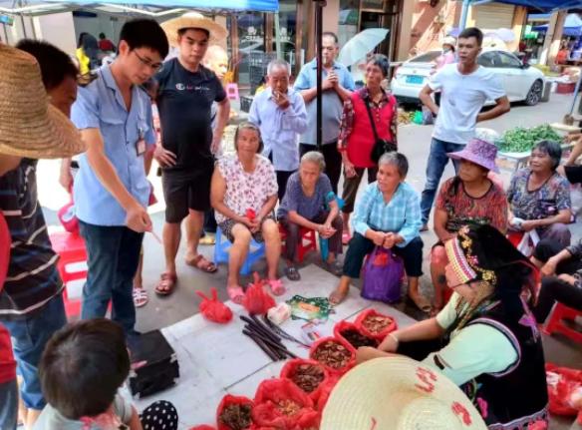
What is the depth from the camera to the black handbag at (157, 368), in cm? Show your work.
Edge pixels: (153, 330), (153, 394)
Actual size parallel to the image plane: about 34.6 cm
Size in pixels = 394 - 330 = 64 px
Focal length: about 430 px
Distance from the camera = focal length * actual size / size in pixels = 430 * 34.6 / 64 = 232.5 cm
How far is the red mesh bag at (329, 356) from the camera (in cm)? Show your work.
Edge pixels: (314, 342), (352, 366)
Actual size parallel to the image plane: about 26.9 cm
Size in pixels = sqrt((352 - 314)^2 + (366 - 342)^2) = 45 px
Distance from the camera = focal length * actual size / size in pixels = 430 * 26.9 / 45 = 257.0 cm
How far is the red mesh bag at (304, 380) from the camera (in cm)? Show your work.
Edge pixels: (285, 363), (322, 391)
Actual size parallel to the image plane: about 26.1 cm
Size in pixels = sqrt((322 - 285)^2 + (391 - 363)^2) = 46 px
Distance from the camera = focal length * actual size / size in pixels = 430 * 26.1 / 46 = 244.0 cm
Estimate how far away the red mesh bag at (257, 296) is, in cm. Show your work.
Edge pixels: (255, 273), (263, 315)
Actual size parallel to the image plane: about 29.7 cm
Size in pixels = sqrt((263 - 255)^2 + (315 - 273)^2) = 43 px
Distance from the camera = focal length * actual size / size in pixels = 430 * 29.7 / 43 = 297.0 cm
